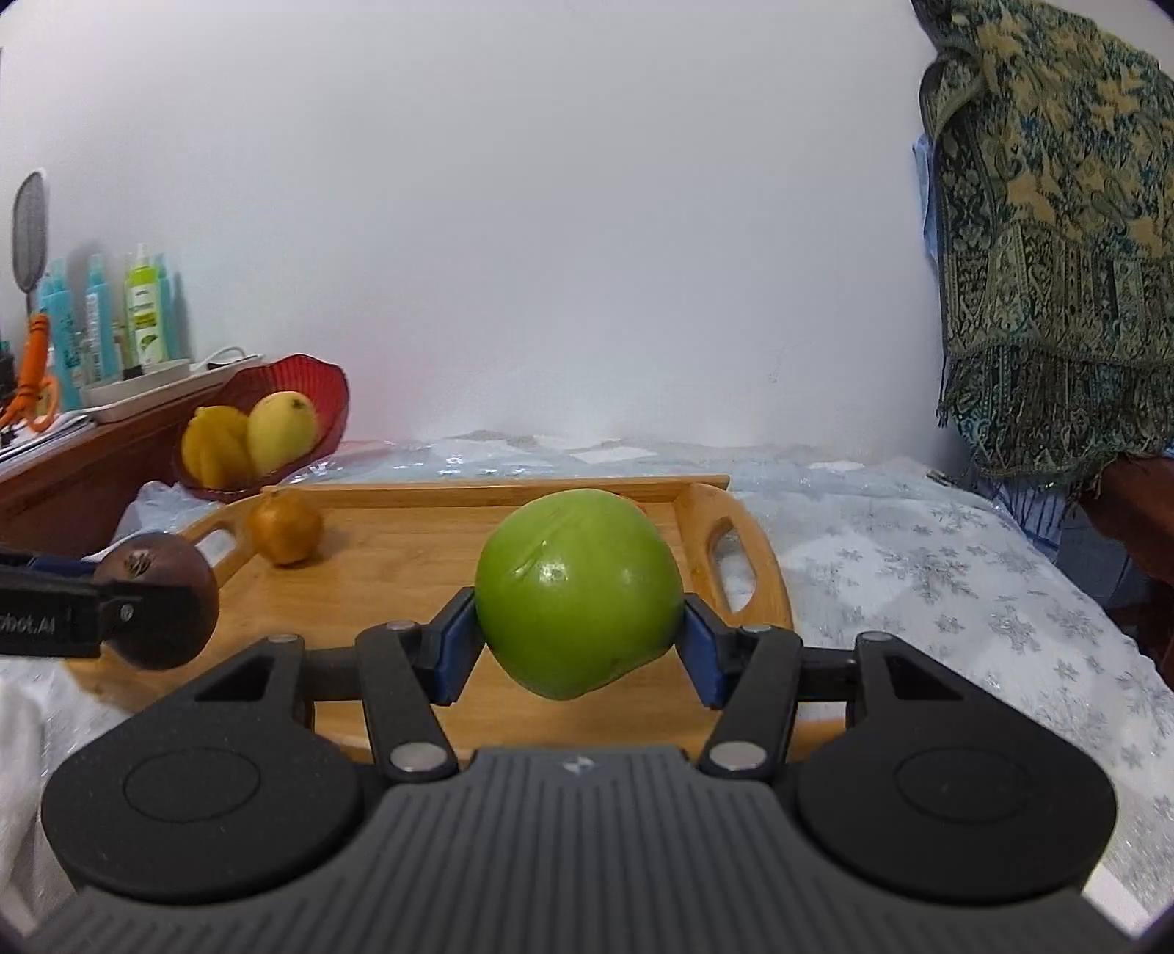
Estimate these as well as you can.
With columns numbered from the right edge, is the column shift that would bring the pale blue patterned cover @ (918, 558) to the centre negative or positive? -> positive
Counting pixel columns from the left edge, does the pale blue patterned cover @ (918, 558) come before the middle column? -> no
